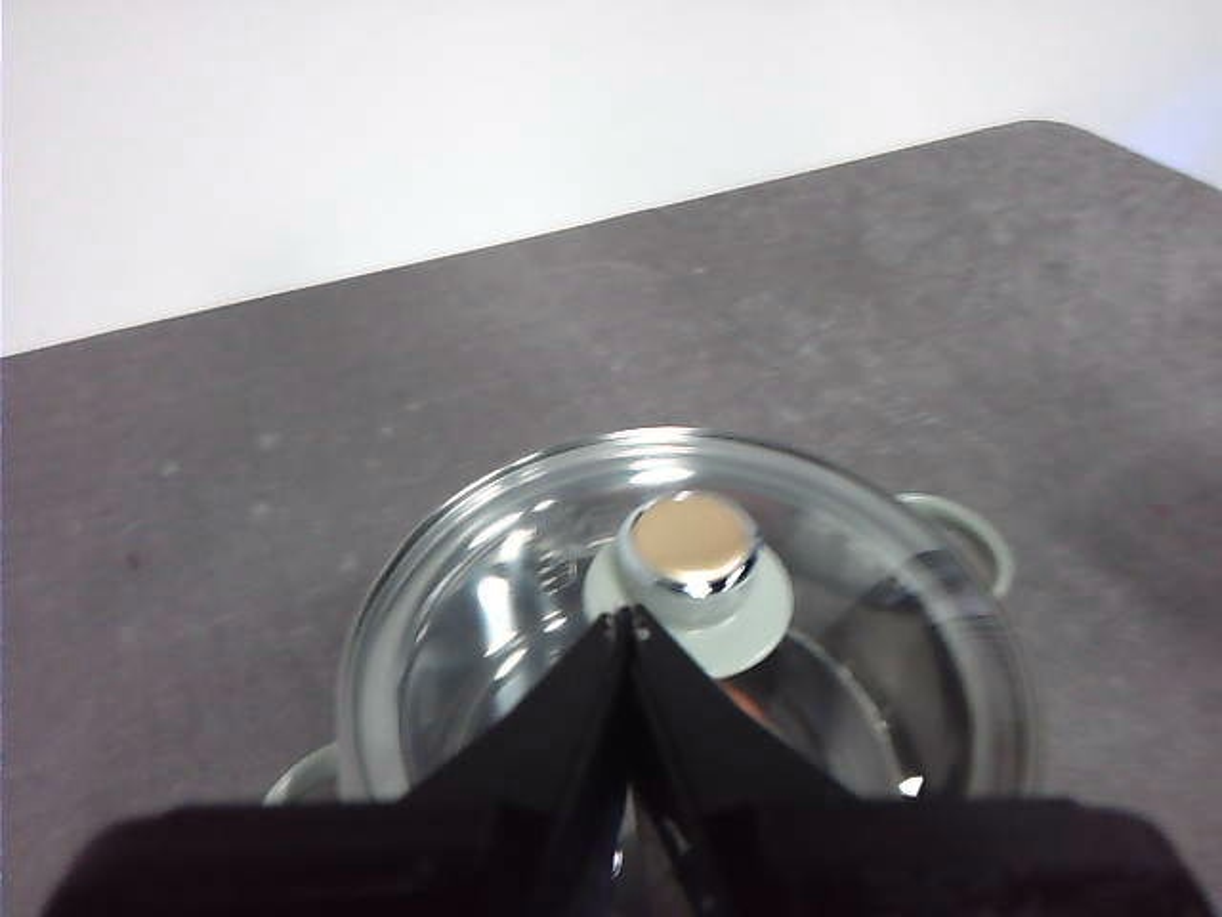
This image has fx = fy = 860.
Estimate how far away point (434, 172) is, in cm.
75.1
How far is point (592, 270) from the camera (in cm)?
78.9
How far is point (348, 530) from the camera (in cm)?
55.2
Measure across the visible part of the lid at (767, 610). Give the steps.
Actual size: about 24.5 cm
Edges: (360, 614), (996, 609)
Size in the image = sqrt((996 - 360)^2 + (614 - 609)^2) = 636 px
